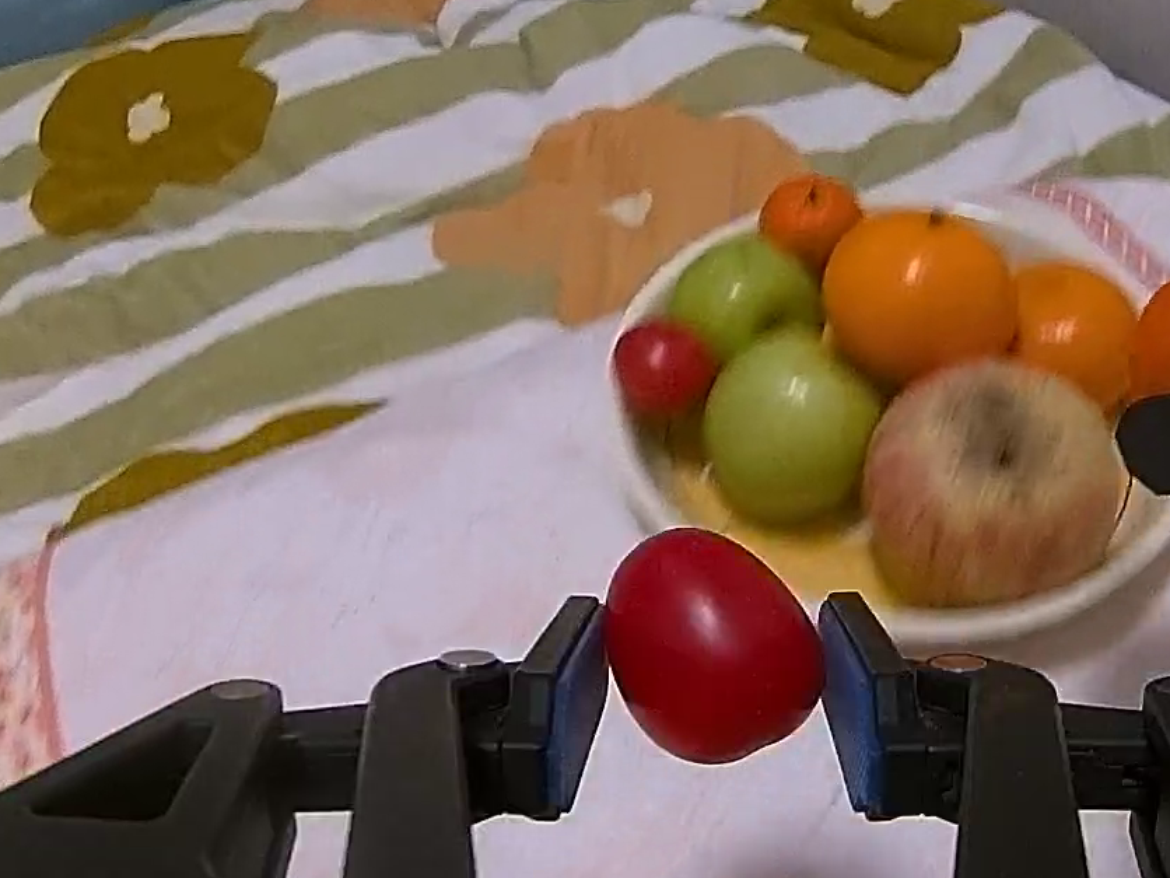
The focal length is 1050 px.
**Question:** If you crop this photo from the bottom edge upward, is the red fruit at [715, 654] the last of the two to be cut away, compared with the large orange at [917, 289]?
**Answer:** no

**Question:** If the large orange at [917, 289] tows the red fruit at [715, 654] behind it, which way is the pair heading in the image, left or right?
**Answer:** right

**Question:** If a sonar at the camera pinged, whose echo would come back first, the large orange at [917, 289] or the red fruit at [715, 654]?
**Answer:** the red fruit

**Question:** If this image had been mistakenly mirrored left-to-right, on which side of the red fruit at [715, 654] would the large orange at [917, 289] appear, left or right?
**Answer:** left

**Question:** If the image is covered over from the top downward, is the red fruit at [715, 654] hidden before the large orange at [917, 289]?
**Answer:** no

